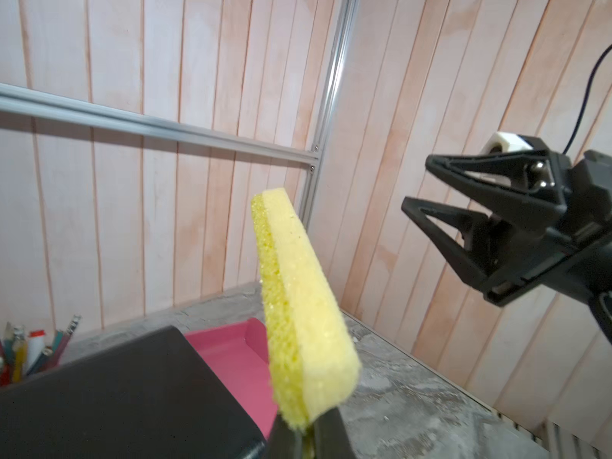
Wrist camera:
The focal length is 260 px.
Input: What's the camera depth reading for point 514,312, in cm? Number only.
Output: 55
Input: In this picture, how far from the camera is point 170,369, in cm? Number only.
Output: 24
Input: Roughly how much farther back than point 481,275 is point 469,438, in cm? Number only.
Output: 26
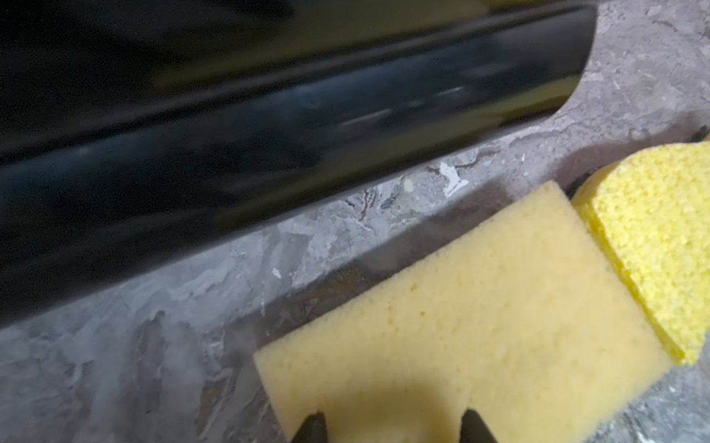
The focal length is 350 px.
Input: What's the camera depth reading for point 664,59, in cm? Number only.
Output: 18
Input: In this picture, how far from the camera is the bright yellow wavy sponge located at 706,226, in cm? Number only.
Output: 12
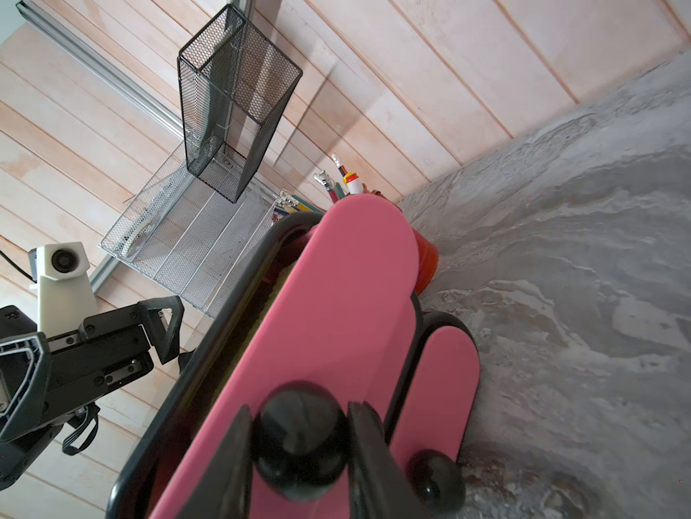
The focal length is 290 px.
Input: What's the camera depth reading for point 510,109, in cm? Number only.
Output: 39
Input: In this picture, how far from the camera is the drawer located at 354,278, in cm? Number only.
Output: 12
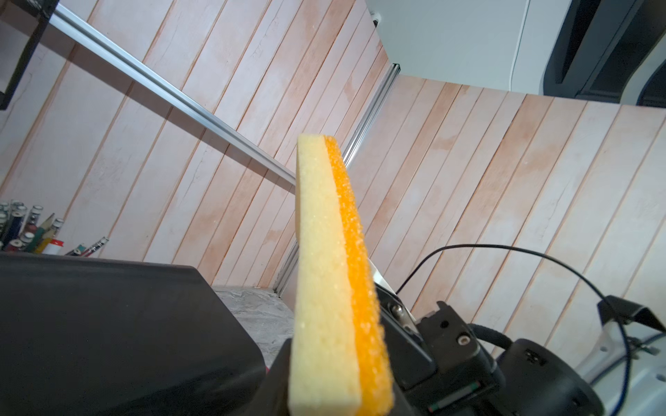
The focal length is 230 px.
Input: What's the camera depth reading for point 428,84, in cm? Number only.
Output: 83
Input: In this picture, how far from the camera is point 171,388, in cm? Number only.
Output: 15
